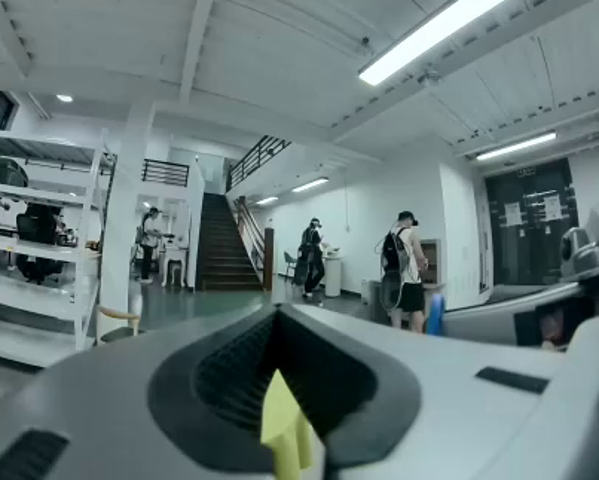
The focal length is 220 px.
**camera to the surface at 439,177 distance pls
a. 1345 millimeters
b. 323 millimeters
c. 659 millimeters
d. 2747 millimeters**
d. 2747 millimeters

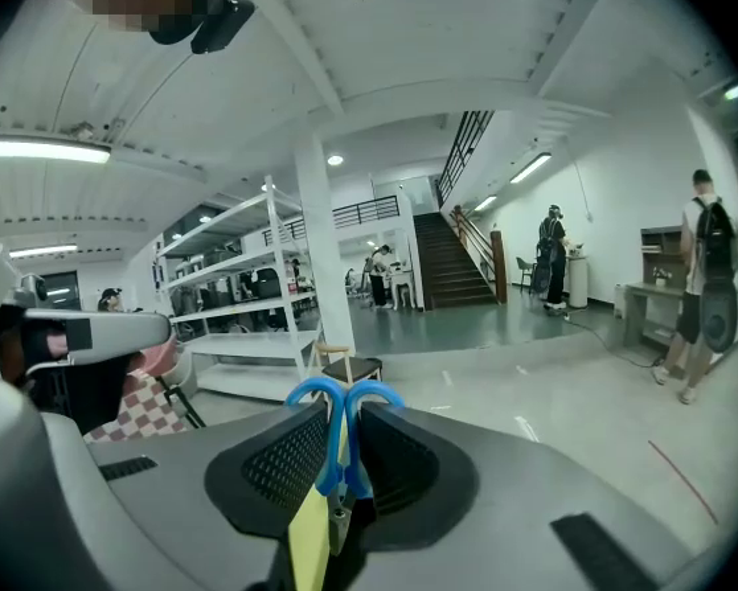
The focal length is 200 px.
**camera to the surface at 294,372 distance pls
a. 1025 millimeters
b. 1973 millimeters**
b. 1973 millimeters

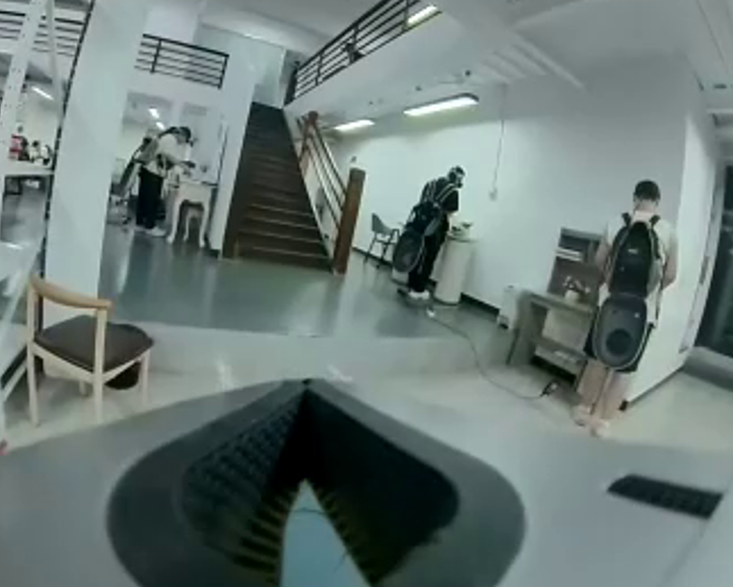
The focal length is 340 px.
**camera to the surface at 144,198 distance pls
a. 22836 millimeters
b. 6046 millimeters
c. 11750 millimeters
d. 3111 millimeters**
d. 3111 millimeters

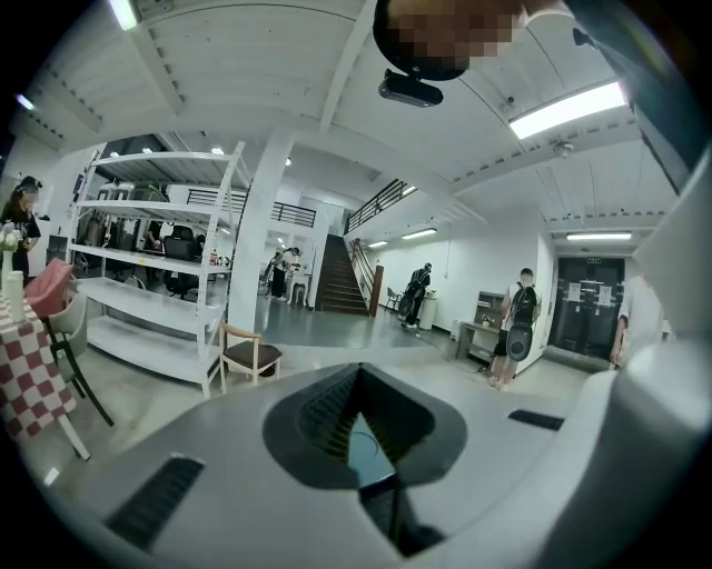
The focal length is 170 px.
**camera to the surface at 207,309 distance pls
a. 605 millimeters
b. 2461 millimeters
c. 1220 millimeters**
c. 1220 millimeters

